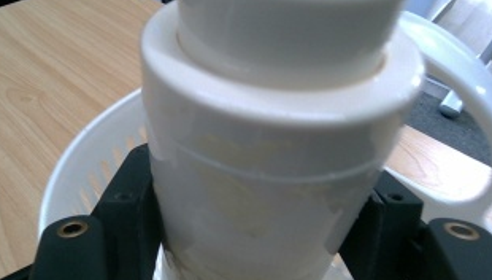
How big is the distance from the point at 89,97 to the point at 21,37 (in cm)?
12.7

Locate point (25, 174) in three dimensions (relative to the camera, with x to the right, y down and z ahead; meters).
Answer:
(-0.152, 0.024, 0.224)

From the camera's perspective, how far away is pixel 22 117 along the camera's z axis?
0.851 ft

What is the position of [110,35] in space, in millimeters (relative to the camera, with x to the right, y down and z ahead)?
(-143, -110, 354)

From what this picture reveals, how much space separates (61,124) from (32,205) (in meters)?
0.07

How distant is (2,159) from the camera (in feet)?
0.75

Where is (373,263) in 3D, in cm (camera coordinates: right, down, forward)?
(2.8, 2.7, 7.7)

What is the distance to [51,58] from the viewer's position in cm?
31.6

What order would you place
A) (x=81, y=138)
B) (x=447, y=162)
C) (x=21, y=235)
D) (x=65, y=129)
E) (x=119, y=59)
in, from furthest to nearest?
1. (x=119, y=59)
2. (x=447, y=162)
3. (x=65, y=129)
4. (x=21, y=235)
5. (x=81, y=138)

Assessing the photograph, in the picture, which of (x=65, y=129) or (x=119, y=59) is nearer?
(x=65, y=129)

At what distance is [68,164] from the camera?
0.12 m

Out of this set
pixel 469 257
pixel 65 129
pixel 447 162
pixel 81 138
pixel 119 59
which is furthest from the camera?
pixel 119 59

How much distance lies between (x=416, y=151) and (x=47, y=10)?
0.41 m

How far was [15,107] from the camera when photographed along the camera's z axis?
26.6 cm

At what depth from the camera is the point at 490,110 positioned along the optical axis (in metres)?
0.09

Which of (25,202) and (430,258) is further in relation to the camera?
(25,202)

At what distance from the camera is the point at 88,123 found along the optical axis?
0.26 metres

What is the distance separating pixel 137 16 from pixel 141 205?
1.213 ft

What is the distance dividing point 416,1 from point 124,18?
4.504ft

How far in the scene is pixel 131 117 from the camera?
14.1cm

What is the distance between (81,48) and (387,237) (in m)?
0.34

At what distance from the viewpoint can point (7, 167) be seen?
0.23m

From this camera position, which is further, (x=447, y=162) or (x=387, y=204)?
(x=447, y=162)
